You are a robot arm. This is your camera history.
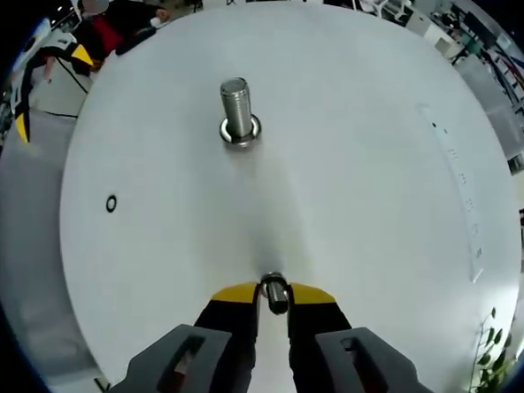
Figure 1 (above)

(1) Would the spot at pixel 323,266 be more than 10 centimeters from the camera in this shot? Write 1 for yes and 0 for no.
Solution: 1
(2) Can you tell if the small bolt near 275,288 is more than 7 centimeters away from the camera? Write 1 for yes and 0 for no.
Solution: 1
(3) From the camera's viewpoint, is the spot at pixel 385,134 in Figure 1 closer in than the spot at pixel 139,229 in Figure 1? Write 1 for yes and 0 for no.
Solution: 0
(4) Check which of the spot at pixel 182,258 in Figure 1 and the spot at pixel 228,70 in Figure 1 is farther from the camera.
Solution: The spot at pixel 228,70 in Figure 1
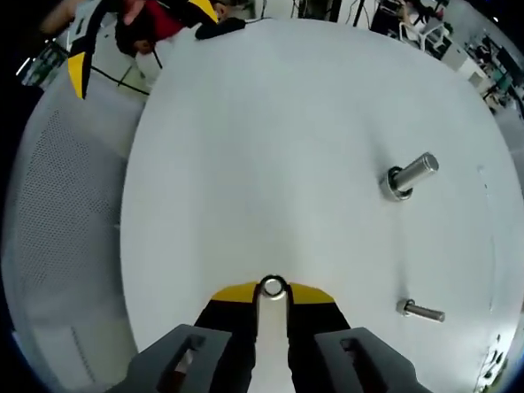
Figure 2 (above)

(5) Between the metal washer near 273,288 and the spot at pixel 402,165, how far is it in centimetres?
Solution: Roughly 18.6 centimeters
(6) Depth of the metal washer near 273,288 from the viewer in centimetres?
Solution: Roughly 11.9 centimeters
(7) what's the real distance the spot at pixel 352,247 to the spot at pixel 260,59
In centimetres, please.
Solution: Roughly 28.1 centimeters
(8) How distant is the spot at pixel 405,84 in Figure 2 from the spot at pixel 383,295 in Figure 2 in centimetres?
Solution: Roughly 34.2 centimeters
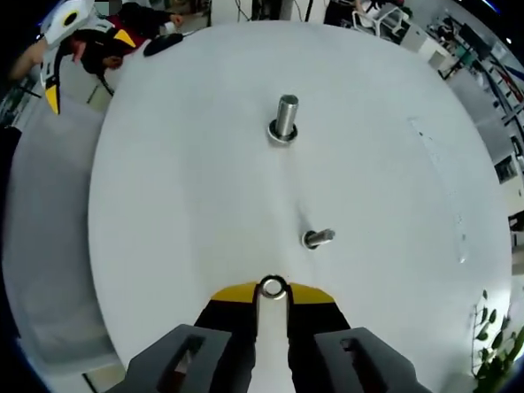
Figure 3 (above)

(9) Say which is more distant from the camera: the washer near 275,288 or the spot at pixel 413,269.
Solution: The spot at pixel 413,269
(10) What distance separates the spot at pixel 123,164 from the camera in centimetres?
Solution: Roughly 21.2 centimeters
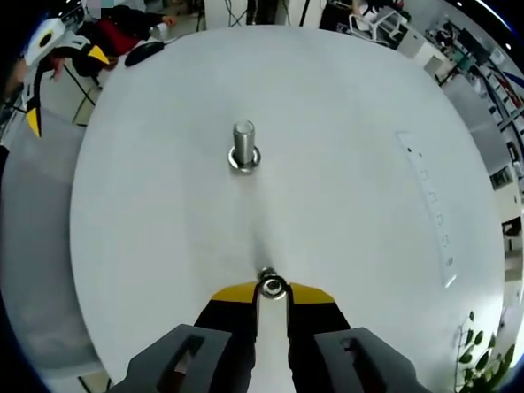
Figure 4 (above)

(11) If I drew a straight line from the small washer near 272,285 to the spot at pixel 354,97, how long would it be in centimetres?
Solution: Roughly 33.5 centimeters
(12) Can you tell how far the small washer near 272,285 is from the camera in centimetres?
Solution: Roughly 12.0 centimeters
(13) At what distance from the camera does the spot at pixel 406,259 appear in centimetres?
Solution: Roughly 19.0 centimeters
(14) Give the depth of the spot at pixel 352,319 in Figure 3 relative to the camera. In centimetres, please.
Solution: Roughly 16.0 centimeters
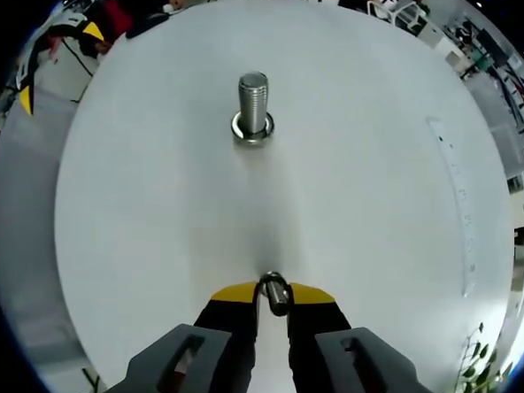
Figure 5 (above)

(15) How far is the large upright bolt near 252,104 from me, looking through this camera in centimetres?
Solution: Roughly 11.3 centimeters
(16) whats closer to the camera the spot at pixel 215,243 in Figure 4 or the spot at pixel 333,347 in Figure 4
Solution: The spot at pixel 333,347 in Figure 4
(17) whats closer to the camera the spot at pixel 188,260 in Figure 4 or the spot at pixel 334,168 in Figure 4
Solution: The spot at pixel 188,260 in Figure 4
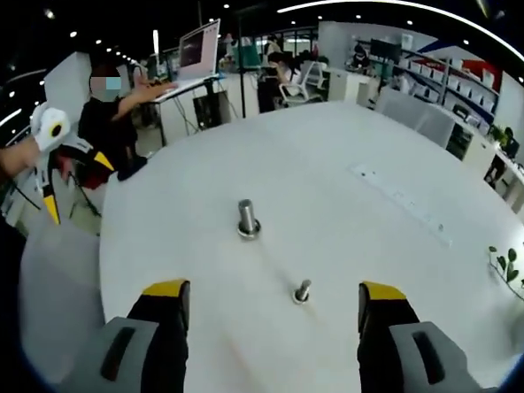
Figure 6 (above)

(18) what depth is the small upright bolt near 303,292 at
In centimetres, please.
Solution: Roughly 18.4 centimeters
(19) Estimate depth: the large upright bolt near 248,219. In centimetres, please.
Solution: Roughly 25.5 centimeters
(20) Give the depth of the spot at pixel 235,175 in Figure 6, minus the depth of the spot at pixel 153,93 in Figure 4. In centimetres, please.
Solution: 15.0 centimeters
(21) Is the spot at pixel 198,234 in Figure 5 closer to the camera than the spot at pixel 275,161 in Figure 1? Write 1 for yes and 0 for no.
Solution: 1
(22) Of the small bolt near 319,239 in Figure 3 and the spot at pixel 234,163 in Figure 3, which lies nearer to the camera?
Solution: The small bolt near 319,239 in Figure 3
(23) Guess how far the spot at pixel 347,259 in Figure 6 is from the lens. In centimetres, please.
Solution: Roughly 24.2 centimeters
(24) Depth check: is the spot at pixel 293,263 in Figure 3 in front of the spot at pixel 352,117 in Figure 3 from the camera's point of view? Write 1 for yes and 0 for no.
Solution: 1
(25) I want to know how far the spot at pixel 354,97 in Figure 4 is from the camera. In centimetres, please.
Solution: Roughly 28.1 centimeters
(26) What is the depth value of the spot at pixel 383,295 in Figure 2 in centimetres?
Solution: Roughly 12.9 centimeters
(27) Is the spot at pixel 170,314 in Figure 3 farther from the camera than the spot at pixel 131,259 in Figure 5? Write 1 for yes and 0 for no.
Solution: 1
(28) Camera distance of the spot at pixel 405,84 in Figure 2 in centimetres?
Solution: Roughly 21.8 centimeters
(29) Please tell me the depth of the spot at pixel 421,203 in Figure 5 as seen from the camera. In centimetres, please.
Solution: Roughly 15.4 centimeters
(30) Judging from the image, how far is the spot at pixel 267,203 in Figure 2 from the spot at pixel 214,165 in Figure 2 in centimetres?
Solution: Roughly 6.4 centimeters
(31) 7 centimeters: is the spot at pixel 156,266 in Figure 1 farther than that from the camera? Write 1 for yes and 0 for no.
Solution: 1
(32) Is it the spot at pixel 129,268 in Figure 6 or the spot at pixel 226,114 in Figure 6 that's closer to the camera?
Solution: The spot at pixel 129,268 in Figure 6
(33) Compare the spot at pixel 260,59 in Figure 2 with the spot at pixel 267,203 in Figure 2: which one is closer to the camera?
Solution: The spot at pixel 267,203 in Figure 2
